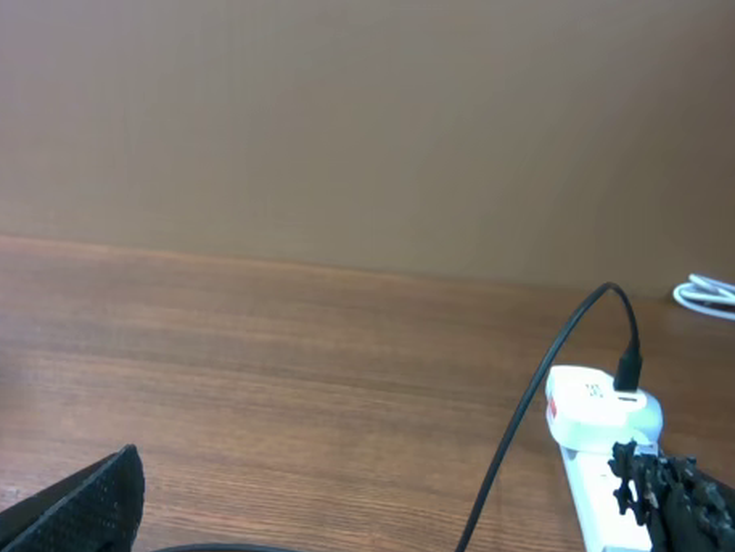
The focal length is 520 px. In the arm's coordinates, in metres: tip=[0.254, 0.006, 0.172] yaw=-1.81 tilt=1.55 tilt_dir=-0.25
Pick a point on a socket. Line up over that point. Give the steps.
Socket: pixel (602, 435)
Going straight down, the gripper lands: below the picture
Error right in the picture: about 0.143 m
Error up in the picture: about 0.188 m
Picture right, in the arm's axes = (cos(yaw), sin(yaw)) = (cos(-1.81), sin(-1.81)) = (-0.237, -0.972)
Picture up, in the arm's axes = (-sin(yaw), cos(yaw)) = (0.972, -0.237)
Move = error right * picture right + error up * picture up = 0.143 * (-0.237, -0.972) + 0.188 * (0.972, -0.237) = (0.149, -0.184) m
New position = tip + move = (0.254, 0.006) + (0.149, -0.184) = (0.403, -0.178) m
Length of the move = sqrt(0.149^2 + (-0.184)^2) = 0.237 m
Lined up already (within 0.02 m)? 0.237 >= 0.02, so no
